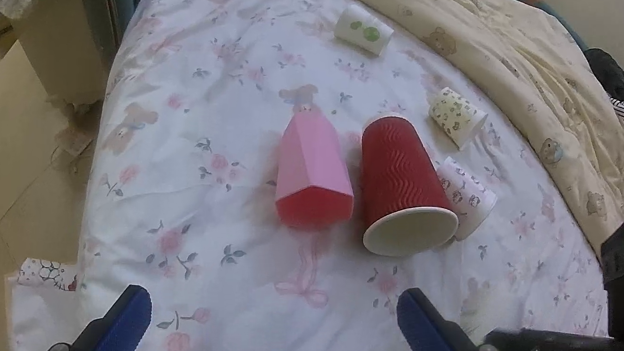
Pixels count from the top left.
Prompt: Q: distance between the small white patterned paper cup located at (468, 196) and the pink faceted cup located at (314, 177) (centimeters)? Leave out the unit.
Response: 16.3

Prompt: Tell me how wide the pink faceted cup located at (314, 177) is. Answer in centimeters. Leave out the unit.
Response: 5.6

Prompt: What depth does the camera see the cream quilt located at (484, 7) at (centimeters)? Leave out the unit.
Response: 52.9

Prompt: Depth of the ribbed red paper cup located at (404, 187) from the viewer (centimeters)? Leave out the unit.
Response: 21.2

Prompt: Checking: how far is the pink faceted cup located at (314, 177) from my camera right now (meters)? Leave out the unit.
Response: 0.212

